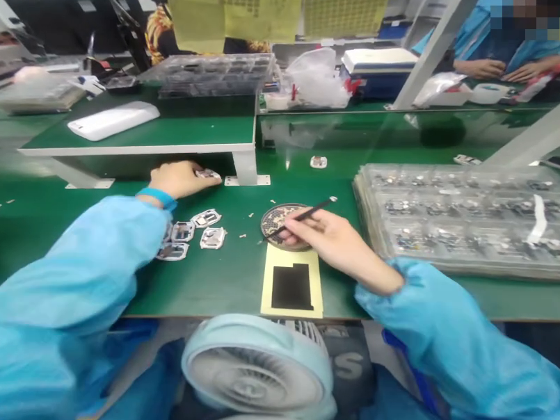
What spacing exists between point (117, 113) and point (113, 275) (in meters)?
0.36

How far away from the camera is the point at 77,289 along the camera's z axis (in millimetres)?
223

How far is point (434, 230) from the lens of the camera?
1.101 feet

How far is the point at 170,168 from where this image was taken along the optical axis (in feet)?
1.17

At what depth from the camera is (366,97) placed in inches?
28.16

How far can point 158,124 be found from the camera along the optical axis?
1.263 ft

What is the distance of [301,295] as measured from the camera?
1.077 ft

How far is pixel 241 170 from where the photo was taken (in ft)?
1.32

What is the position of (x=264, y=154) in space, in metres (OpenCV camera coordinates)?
(-0.067, -0.298, 0.841)

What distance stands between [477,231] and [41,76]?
1483 millimetres

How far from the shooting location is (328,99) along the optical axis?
691 millimetres

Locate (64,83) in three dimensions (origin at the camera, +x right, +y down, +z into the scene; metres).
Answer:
(-0.826, -0.642, 0.700)

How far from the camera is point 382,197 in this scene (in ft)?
1.24

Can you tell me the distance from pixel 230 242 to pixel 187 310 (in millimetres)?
137

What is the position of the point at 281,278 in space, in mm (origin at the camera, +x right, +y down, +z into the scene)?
(0, 135, 343)

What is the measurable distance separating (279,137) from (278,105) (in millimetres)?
161
